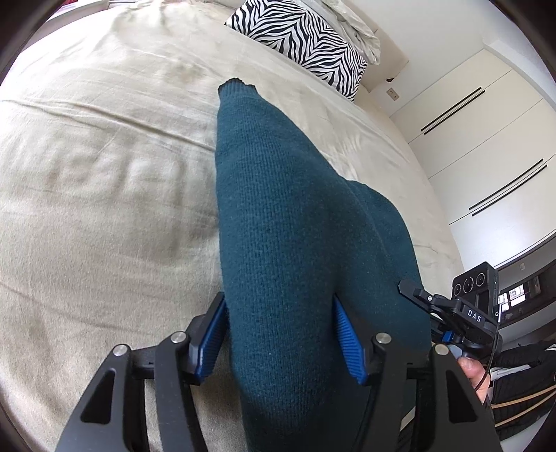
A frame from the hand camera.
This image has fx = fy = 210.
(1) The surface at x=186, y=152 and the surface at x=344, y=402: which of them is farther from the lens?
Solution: surface at x=186, y=152
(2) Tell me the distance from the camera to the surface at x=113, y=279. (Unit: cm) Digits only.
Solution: 8.0
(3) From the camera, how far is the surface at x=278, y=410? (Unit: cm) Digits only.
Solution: 7.0
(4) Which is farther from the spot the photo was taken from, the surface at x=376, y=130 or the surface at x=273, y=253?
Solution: surface at x=376, y=130
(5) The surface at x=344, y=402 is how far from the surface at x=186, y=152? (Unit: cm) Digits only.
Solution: 19.4
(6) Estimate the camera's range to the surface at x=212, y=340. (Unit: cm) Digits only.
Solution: 8.0
